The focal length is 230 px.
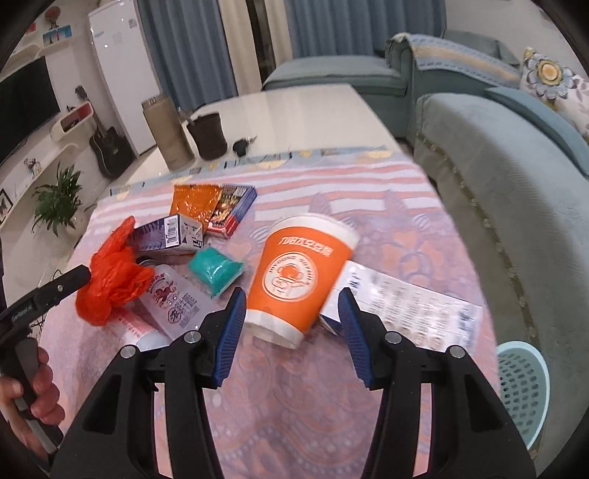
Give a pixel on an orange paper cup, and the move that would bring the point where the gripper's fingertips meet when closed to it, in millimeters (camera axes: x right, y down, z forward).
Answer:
(298,280), offset (3, -5, 45)

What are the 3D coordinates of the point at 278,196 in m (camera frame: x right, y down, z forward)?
(-0.021, -0.060, 0.318)

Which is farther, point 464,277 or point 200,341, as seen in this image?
point 464,277

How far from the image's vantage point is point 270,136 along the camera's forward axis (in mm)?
482

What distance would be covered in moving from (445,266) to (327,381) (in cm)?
16.8

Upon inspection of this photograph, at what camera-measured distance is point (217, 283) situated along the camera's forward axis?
0.216 meters

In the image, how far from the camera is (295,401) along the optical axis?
15.1 cm

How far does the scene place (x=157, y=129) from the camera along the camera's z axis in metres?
0.373

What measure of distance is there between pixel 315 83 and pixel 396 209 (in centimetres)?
92.2

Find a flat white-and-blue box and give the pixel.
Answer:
(409, 299)

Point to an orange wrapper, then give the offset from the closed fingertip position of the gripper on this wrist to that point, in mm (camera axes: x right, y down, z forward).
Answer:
[191, 199], offset (-147, -93, 171)

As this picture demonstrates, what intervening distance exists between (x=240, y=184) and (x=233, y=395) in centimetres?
29.7

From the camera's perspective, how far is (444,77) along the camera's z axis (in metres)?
0.606

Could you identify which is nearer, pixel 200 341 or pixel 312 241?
pixel 200 341

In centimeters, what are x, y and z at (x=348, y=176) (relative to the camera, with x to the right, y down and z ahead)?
(8.2, -9.4, 32.4)

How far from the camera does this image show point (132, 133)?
1.522 m

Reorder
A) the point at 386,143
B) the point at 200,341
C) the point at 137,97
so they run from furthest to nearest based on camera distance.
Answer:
1. the point at 137,97
2. the point at 386,143
3. the point at 200,341

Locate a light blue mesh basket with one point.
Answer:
(523, 387)

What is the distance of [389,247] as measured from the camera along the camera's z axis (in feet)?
0.762

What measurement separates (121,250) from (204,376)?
7.94 inches

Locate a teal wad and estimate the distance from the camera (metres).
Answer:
(215, 269), 0.222 metres

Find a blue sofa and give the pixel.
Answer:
[515, 166]

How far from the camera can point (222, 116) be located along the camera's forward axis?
680mm
